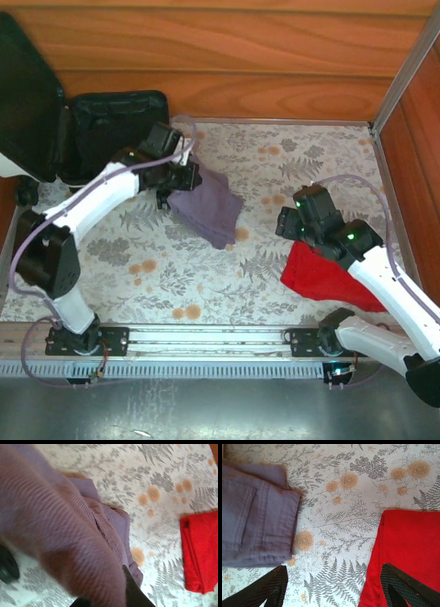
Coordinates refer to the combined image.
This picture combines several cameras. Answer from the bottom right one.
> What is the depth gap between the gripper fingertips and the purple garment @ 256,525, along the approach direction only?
16.6 centimetres
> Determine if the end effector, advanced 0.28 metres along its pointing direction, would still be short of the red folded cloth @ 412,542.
No
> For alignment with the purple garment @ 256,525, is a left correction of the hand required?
Yes
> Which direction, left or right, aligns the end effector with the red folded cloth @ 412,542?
Right
